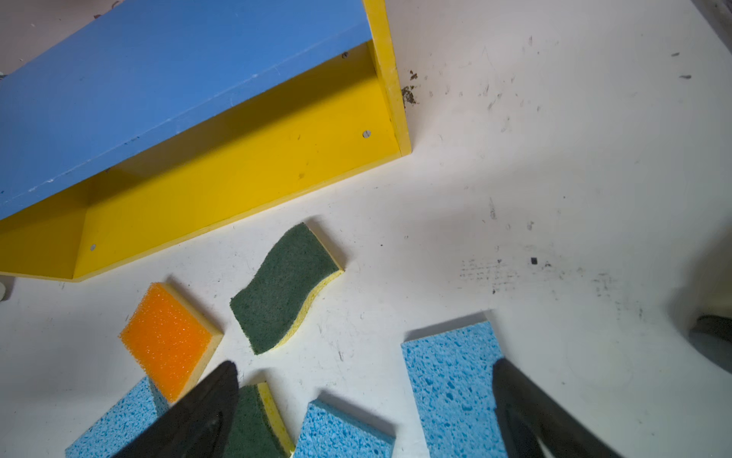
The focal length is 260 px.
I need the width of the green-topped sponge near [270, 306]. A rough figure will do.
~0.06 m

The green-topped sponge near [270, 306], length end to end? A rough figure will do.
~0.11 m

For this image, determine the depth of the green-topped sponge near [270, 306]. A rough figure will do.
~0.25 m

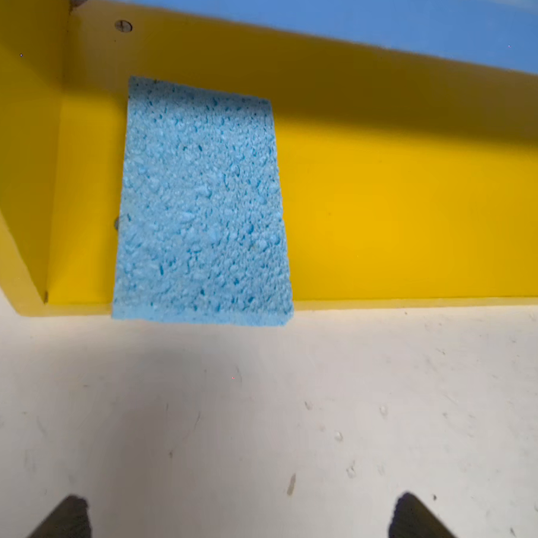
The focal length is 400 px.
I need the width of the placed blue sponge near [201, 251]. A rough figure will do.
~0.07 m

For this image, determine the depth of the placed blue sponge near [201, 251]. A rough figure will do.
~0.17 m

